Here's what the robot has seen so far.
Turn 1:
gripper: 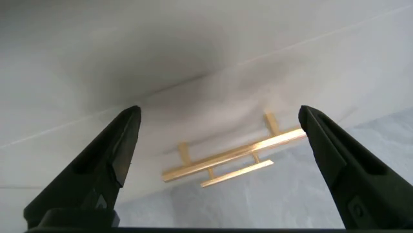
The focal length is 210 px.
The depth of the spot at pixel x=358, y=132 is 62.3 centimeters.
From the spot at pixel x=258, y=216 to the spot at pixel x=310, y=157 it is 23.1 centimeters.
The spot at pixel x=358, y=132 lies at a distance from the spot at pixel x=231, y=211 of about 44.5 centimeters.
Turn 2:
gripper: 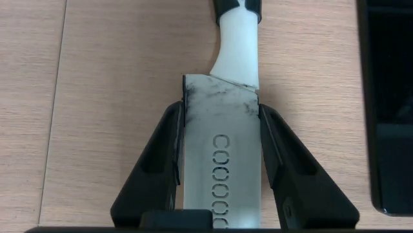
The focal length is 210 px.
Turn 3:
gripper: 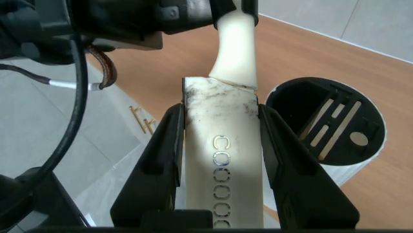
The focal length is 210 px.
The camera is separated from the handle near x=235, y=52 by 14.8 centimeters.
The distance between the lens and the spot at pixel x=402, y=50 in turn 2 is 15.2 centimeters.
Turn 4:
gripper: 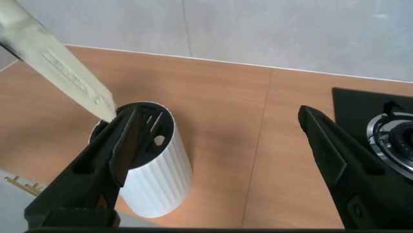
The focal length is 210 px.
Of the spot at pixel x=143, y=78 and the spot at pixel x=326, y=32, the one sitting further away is the spot at pixel x=143, y=78.
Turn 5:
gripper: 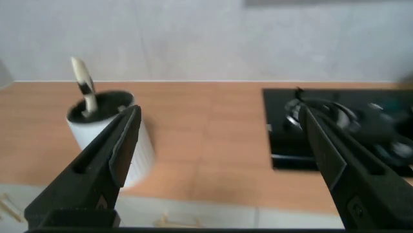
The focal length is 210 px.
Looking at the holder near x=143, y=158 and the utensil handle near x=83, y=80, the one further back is the holder.
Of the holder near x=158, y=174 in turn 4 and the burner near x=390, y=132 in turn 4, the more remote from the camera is the burner.
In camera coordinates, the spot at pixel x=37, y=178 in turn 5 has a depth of 56.4 centimeters.
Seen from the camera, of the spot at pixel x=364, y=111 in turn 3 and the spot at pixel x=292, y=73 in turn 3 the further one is the spot at pixel x=292, y=73 in turn 3.
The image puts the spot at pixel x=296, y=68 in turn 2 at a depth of 15.2 centimeters.
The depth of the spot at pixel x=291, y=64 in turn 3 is 67.3 centimeters.
